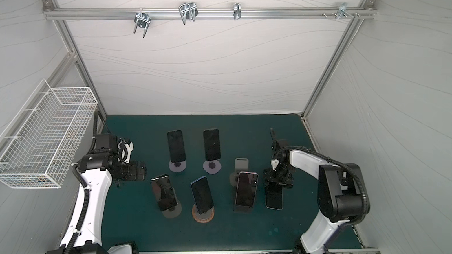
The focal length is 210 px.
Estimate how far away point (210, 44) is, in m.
0.940
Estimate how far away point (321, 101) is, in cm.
114.1
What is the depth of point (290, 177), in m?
0.874
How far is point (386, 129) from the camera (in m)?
0.751
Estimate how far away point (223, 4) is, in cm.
83.0
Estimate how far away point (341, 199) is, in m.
0.501
